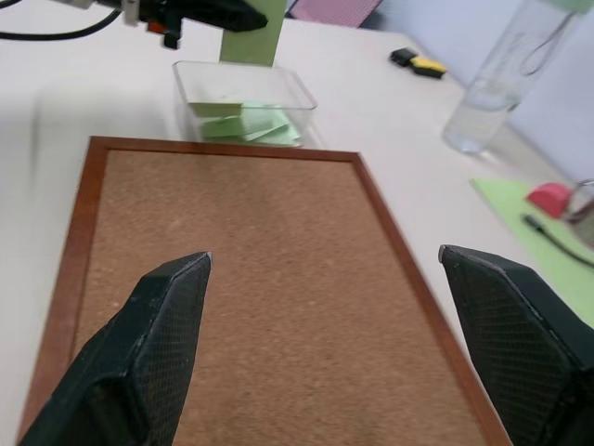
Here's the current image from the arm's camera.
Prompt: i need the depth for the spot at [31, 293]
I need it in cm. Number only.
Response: 24.2

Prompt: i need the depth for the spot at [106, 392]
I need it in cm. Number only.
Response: 5.6

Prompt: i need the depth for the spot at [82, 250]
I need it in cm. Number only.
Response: 26.0

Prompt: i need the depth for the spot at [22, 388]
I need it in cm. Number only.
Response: 20.3

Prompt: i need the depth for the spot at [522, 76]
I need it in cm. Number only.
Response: 45.3

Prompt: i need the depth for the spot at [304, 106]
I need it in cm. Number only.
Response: 42.3

